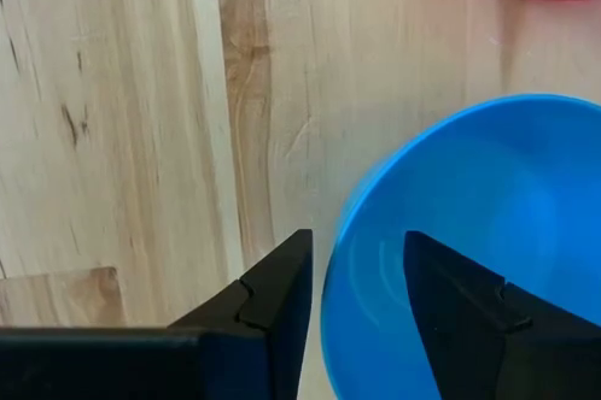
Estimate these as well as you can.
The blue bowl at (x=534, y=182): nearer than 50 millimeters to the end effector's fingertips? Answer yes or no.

No

